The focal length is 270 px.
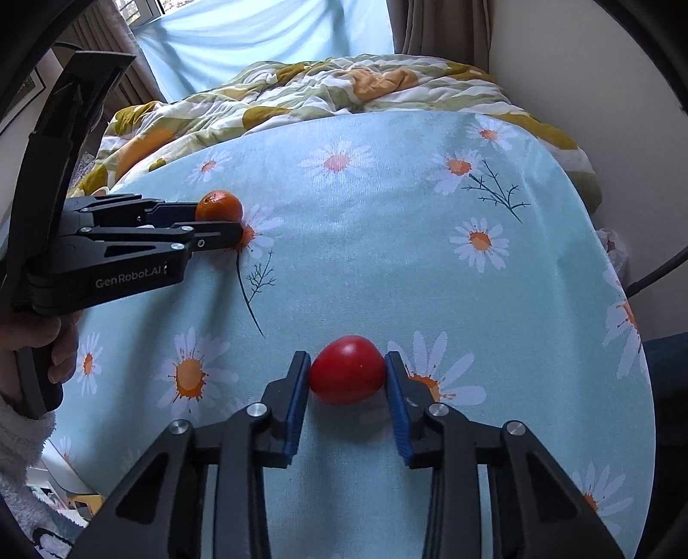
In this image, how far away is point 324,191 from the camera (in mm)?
186

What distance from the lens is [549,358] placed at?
0.112 meters

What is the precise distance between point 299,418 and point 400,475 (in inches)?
2.51

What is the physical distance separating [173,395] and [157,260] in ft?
0.310

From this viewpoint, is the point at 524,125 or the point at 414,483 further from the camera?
the point at 524,125

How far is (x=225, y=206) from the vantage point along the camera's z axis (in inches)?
6.35

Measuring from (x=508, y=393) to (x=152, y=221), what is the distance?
0.250 metres

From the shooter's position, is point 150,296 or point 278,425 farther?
point 150,296

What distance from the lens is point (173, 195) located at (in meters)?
0.226

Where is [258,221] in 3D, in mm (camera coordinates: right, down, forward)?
(-64, -54, 184)

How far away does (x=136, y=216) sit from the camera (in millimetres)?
142

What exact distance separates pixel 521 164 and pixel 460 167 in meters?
0.059

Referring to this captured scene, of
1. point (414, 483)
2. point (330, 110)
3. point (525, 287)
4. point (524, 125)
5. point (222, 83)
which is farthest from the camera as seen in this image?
point (222, 83)

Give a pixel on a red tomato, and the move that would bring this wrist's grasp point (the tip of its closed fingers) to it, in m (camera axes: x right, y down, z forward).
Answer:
(347, 371), offset (0.000, -0.005, -0.023)

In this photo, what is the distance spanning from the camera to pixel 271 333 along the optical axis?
5.71 inches

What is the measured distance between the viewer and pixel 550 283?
130 mm

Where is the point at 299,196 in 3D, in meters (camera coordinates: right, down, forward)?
(-0.034, -0.073, 0.187)

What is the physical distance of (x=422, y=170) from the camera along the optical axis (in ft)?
0.597
